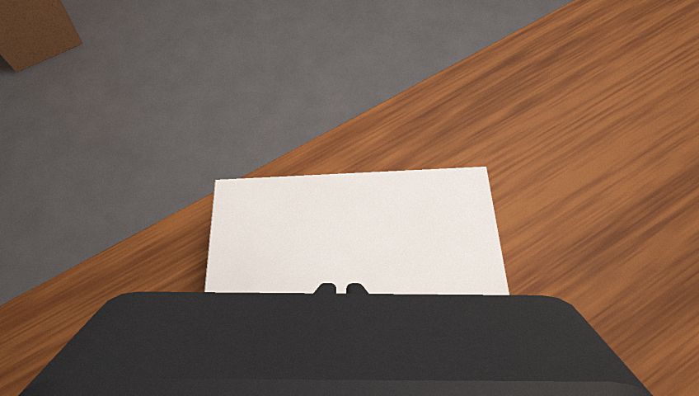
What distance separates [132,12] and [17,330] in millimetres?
1183

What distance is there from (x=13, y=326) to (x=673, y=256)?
17.57 inches

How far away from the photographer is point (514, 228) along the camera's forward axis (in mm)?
366

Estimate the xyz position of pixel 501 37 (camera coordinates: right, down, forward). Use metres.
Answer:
(0.365, -0.384, 1.246)

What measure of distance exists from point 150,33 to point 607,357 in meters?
1.406

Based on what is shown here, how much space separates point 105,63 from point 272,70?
40.9 centimetres

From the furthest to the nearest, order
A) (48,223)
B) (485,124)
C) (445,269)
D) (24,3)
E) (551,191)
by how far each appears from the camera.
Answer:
(24,3) → (48,223) → (485,124) → (551,191) → (445,269)

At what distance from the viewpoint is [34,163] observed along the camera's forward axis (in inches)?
44.49

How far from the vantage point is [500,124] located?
0.406m

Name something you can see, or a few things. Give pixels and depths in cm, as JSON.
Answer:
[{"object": "box", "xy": [357, 233], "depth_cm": 31.4}]

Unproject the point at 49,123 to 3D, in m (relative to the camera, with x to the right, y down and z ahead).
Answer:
(-0.680, -0.169, 1.179)

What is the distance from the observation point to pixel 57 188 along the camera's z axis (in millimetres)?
1099

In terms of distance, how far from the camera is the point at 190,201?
1073 mm

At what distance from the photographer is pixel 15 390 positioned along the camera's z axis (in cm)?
32.8

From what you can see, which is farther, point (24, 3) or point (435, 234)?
point (24, 3)

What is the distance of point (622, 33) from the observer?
0.444m

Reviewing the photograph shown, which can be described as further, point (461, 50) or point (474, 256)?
point (461, 50)

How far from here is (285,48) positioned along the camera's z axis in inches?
49.45
